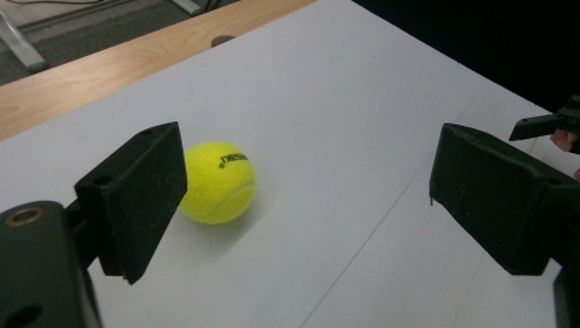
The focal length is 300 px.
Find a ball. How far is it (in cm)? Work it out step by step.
Location: (218, 182)
Opposite edges: (215, 225), (222, 143)
Span in the image = sqrt((222 - 215)**2 + (225 - 143)**2) = 82 px
Actual span ~ 6.2 cm
Depth = focal length * actual span / span in the image = 300 * 6.2 / 82 = 22.7 cm
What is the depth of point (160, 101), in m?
0.318
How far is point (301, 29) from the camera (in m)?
0.453
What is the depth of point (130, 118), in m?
0.299
